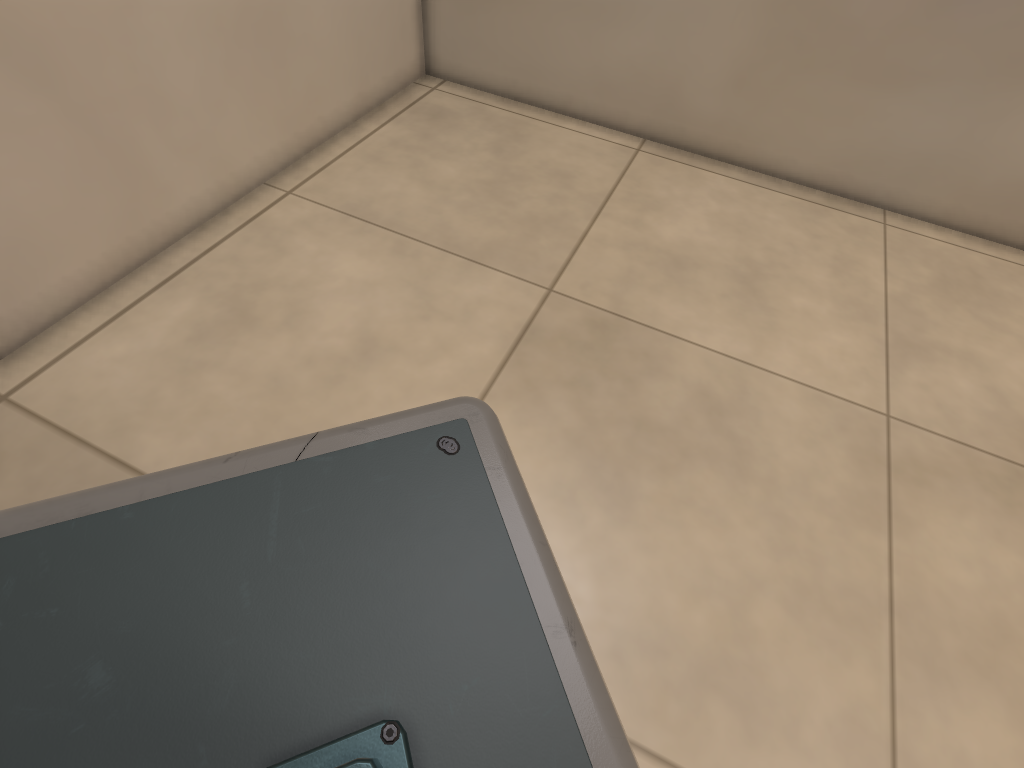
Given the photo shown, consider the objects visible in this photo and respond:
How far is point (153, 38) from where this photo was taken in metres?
0.57

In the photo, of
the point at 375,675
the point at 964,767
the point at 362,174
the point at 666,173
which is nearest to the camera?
the point at 375,675

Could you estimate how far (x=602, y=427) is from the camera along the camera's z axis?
56.2 centimetres

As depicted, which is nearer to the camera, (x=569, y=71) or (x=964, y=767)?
(x=964, y=767)

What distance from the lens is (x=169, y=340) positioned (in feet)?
1.93

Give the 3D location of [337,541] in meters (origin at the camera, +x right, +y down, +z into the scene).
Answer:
(-0.073, 0.066, 0.207)

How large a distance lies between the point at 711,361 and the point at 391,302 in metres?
0.42

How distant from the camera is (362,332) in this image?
2.031 ft

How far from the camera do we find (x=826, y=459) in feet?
1.83

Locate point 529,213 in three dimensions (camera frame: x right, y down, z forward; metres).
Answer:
(0.028, -0.276, 0.797)

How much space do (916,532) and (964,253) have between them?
59.0cm

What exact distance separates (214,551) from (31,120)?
0.58 m

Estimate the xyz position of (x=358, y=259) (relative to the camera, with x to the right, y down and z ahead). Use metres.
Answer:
(-0.218, -0.177, 0.700)

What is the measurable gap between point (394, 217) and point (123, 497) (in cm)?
63.2

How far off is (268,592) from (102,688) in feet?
0.19

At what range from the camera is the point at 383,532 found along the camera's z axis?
21.0 centimetres

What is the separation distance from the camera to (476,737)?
170 millimetres

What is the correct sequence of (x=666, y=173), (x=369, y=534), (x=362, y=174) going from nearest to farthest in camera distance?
(x=369, y=534) → (x=362, y=174) → (x=666, y=173)

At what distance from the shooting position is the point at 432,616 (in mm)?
192

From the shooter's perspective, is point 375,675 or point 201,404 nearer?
point 375,675

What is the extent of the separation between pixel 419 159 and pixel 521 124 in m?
0.24

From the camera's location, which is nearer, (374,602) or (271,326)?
(374,602)

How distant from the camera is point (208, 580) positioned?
194 millimetres
